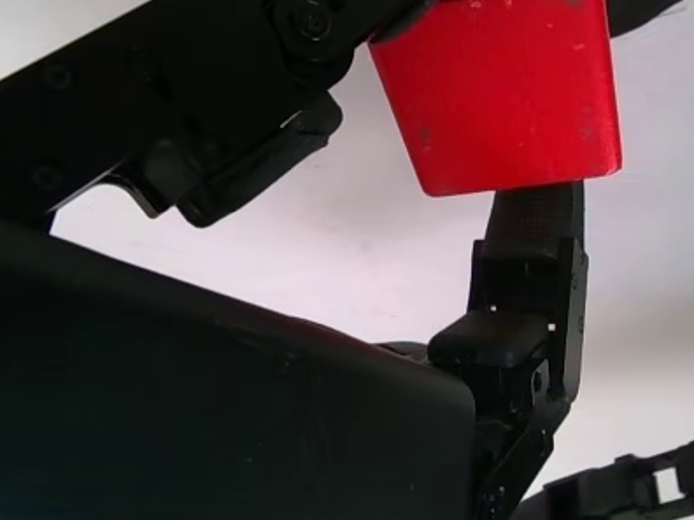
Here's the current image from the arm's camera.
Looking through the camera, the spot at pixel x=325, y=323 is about 19 inches away.
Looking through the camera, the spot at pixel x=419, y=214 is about 13 inches away.
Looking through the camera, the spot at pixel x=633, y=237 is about 12 inches away.
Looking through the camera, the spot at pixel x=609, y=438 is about 22 inches away.
